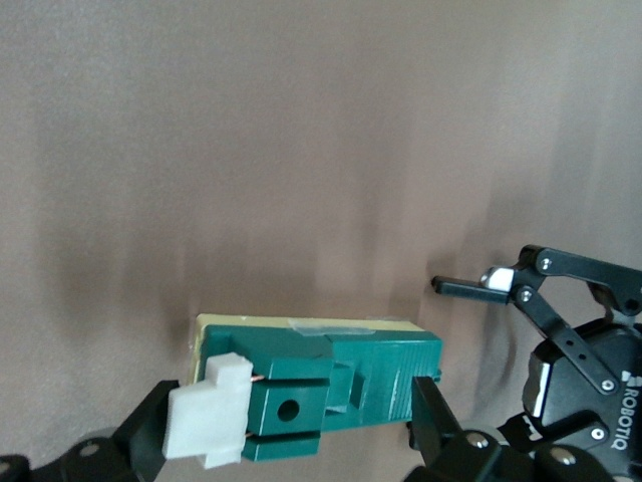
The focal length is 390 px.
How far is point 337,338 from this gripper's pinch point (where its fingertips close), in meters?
0.03

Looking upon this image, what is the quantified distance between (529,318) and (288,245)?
133 millimetres

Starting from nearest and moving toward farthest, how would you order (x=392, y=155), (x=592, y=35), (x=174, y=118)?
(x=174, y=118)
(x=392, y=155)
(x=592, y=35)

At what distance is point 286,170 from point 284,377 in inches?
3.63

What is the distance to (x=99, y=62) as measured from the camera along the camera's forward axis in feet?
0.48

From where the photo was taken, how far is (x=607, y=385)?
7.36 inches

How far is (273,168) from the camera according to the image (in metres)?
0.18

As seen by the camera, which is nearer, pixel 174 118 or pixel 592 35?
pixel 174 118

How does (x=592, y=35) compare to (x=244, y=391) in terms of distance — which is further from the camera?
(x=592, y=35)

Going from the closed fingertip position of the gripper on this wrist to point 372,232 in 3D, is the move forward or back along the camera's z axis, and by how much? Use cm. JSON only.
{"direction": "forward", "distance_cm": 4.4}

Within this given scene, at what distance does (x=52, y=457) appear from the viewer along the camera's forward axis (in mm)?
157

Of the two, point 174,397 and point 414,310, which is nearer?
point 174,397

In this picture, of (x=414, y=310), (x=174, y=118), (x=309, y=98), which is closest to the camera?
(x=174, y=118)

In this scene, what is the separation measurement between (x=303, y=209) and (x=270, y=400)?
0.289 feet

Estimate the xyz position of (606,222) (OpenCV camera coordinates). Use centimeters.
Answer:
(22.0, -1.6, 30.0)

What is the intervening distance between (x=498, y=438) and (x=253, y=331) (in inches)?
6.08

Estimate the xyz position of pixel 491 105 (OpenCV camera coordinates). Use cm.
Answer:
(10.0, -8.2, 23.1)

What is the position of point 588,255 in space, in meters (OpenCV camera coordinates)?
(0.204, 0.010, 0.296)

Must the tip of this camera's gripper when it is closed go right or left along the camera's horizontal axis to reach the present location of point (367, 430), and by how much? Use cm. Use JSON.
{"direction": "right", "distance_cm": 3.7}

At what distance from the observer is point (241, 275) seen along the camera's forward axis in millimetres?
180

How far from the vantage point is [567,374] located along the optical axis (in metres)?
0.19

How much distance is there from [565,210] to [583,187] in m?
0.03

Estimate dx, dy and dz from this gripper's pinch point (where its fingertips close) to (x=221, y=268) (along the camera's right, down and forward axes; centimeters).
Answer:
(-3.6, -4.8, 1.2)

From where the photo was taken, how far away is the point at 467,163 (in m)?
0.23

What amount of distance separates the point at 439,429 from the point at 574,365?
11.9 centimetres

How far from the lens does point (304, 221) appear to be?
0.19 metres

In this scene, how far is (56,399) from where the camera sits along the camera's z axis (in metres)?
0.15
